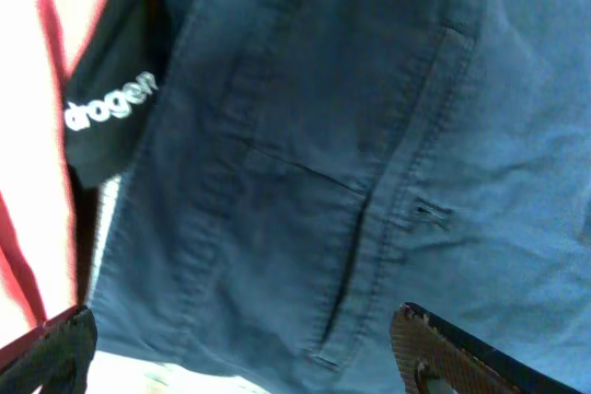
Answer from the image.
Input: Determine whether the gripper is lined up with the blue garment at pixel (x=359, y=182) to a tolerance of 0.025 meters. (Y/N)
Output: N
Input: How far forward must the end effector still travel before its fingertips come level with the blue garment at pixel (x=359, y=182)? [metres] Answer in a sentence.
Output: Looking down the gripper's axis, the fingertips are behind the blue garment at pixel (x=359, y=182) by 0.091 meters.
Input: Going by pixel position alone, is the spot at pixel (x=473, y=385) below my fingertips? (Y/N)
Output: Y.
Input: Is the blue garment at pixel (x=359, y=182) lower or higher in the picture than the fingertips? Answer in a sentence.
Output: The blue garment at pixel (x=359, y=182) is higher in the picture.
